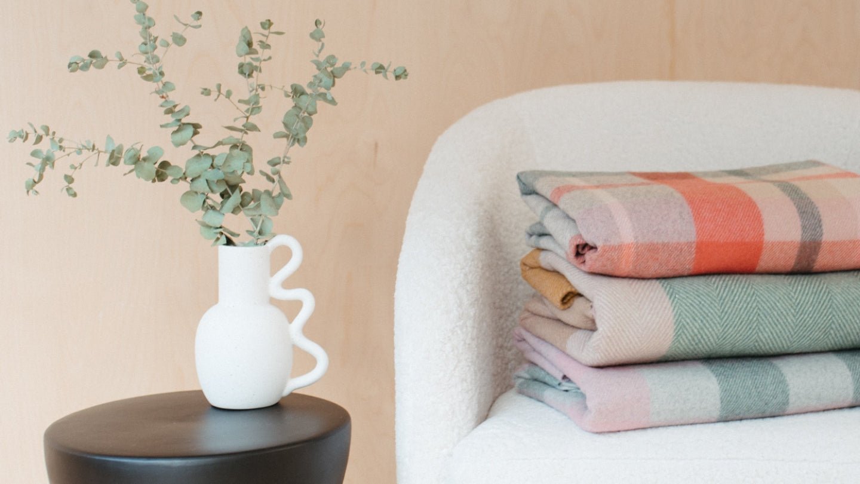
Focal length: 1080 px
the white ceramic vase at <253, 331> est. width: 0.2m
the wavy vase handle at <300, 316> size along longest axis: 0.2m
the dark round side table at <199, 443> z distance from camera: 1.4m
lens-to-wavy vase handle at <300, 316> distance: 1.6m
